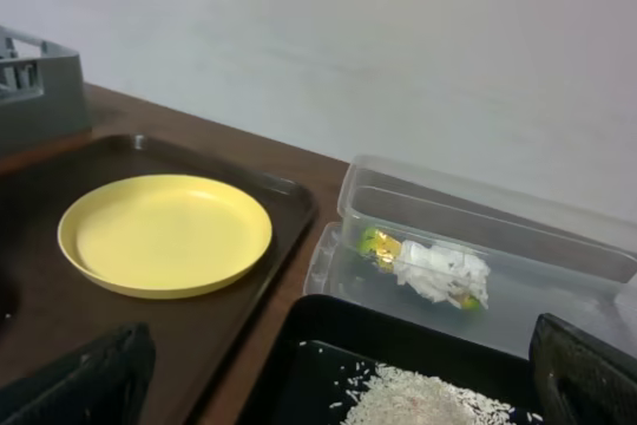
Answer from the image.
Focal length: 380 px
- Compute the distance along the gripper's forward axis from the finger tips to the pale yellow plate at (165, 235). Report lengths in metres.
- 0.255 m
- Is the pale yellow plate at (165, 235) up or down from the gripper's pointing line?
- Down
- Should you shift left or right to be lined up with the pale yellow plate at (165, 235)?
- Left
